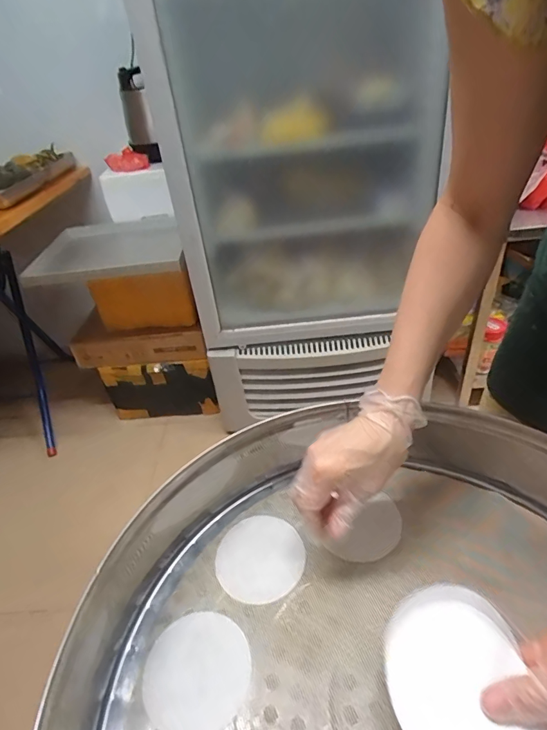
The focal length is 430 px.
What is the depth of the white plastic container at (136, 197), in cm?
126.0
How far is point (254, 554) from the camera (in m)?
0.465
